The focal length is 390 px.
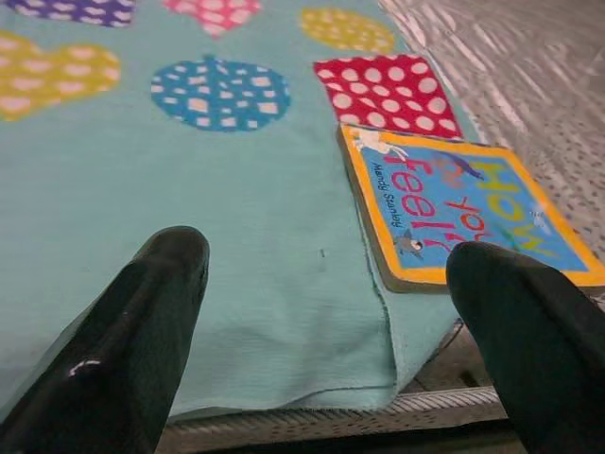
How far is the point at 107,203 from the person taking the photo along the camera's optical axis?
0.248m

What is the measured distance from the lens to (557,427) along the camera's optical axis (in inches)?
2.55

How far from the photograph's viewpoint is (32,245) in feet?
0.725

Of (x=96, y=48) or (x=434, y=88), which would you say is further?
(x=434, y=88)

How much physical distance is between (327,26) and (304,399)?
46.7 centimetres

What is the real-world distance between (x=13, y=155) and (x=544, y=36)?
0.809 m

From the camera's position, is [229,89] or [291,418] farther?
[229,89]

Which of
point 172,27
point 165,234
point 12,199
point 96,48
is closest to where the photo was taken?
point 165,234

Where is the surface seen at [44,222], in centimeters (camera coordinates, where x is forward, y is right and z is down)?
(23.2, -15.9, -0.3)

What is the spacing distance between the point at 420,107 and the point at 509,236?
183 mm

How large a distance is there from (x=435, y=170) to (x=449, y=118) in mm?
112

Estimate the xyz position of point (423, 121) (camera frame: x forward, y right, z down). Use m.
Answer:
(0.394, 0.118, -0.109)

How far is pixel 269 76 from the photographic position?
0.394m

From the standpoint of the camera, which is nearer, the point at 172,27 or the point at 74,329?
the point at 74,329

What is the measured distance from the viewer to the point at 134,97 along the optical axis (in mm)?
328

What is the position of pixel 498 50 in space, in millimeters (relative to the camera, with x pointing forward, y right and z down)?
(594, 296, -276)

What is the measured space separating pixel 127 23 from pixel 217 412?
40.4cm

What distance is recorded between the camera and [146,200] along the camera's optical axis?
25.5 centimetres

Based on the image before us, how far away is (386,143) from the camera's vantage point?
33.8 centimetres

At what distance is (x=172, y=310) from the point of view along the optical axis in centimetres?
7.4

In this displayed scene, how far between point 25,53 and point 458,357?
0.426m

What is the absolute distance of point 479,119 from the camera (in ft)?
1.430

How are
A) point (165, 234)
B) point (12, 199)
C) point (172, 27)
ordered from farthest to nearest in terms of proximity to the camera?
1. point (172, 27)
2. point (12, 199)
3. point (165, 234)
